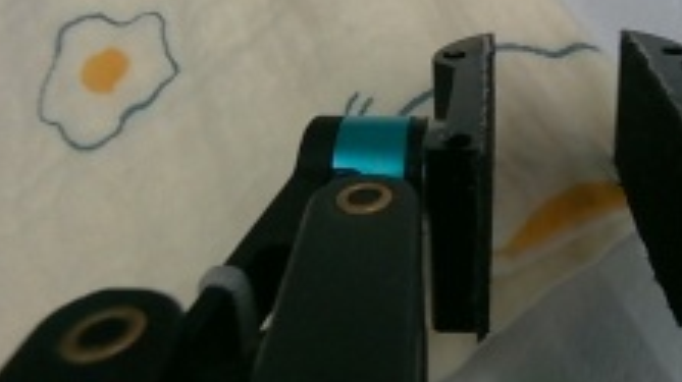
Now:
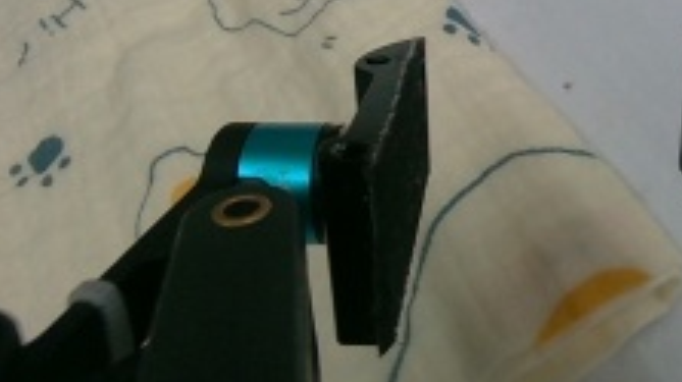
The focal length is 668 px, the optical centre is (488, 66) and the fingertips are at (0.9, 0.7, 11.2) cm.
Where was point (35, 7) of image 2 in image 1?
out of view
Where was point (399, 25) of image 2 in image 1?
out of view
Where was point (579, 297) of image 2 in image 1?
[558, 206]
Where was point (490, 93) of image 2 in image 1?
out of view
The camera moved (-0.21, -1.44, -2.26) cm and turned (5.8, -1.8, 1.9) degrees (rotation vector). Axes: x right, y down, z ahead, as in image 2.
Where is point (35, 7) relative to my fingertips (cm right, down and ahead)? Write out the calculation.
Match in image 1: out of view, so can't triangulate
Estimated depth ~ 20.9 cm
Right of the camera = (x - centre x) * depth / focal length = (35 - 488) * 20.9 / 668 = -14.2 cm
Down from the camera = (y - centre y) * depth / focal length = (7 - 66) * 20.9 / 668 = -1.8 cm
Offset = (right, down, depth) - fingertips = (-14.2, -1.8, 20.9) - (0.9, 0.7, 11.2) = (-15.1, -2.5, 9.7) cm
Would the fingertips close on that exact spot? no
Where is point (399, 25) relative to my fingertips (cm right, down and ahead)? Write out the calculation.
Match in image 1: out of view, so can't triangulate
Estimated depth ~ 16.7 cm
Right of the camera = (x - centre x) * depth / focal length = (399 - 488) * 16.7 / 668 = -2.2 cm
Down from the camera = (y - centre y) * depth / focal length = (25 - 66) * 16.7 / 668 = -1.0 cm
Offset = (right, down, depth) - fingertips = (-2.2, -1.0, 16.7) - (0.9, 0.7, 11.2) = (-3.1, -1.7, 5.5) cm
Would the fingertips close on that exact spot? no
